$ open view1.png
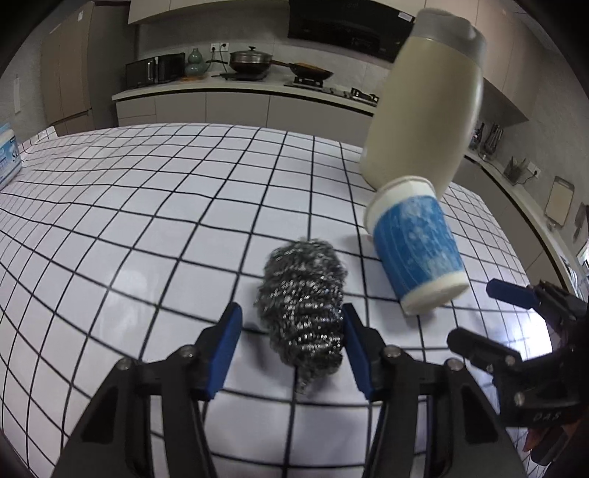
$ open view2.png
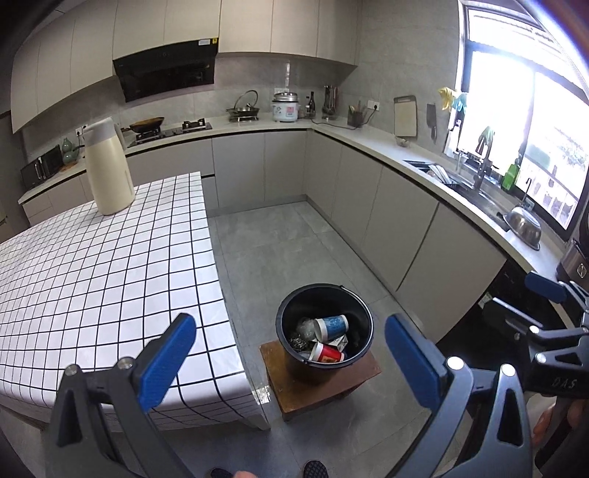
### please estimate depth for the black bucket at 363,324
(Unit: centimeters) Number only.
54.7

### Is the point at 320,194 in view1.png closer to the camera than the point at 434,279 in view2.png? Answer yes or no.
Yes.

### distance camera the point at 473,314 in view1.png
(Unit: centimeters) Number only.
15.4

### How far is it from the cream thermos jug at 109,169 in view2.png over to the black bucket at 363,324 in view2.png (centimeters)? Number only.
78.7

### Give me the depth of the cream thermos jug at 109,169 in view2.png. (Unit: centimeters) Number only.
42.0

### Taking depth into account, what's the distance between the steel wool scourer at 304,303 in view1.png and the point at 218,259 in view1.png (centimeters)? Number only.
8.1

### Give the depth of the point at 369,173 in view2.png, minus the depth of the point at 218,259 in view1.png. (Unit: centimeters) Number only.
114.8

